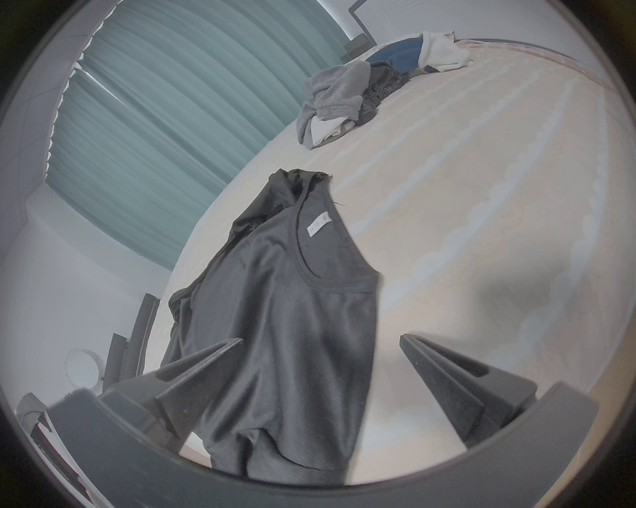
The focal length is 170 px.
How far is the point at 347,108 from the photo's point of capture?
0.25 meters

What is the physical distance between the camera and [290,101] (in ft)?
3.59

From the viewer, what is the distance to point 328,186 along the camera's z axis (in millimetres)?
227

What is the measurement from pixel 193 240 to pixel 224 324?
90.1 centimetres

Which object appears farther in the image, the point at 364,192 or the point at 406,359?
the point at 364,192

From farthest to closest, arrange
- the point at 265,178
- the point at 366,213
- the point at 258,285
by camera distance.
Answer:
the point at 265,178 > the point at 258,285 > the point at 366,213

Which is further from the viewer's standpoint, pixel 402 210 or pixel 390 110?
pixel 390 110

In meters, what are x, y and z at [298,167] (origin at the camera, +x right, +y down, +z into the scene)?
(-0.040, -0.187, 0.344)

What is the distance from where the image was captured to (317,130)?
31.3 centimetres

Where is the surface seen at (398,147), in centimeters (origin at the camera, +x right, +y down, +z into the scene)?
(10.4, -13.6, 18.3)

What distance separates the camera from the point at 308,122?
35.8 cm

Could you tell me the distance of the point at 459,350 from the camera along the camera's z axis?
7.0 centimetres

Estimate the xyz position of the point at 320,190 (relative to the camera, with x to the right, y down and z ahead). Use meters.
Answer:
(0.004, -0.089, 0.230)

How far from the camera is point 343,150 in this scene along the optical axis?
0.866ft

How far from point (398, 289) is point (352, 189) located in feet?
0.44

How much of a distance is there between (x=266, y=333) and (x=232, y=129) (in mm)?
1641

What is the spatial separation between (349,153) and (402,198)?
148 millimetres

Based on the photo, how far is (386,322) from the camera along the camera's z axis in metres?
0.11

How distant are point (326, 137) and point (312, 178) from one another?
15.6 cm

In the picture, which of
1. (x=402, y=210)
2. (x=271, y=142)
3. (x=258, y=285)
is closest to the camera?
(x=402, y=210)

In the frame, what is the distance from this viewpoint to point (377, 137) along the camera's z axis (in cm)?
22.3

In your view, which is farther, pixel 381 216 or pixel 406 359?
pixel 381 216

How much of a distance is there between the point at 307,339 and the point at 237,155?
5.509 ft
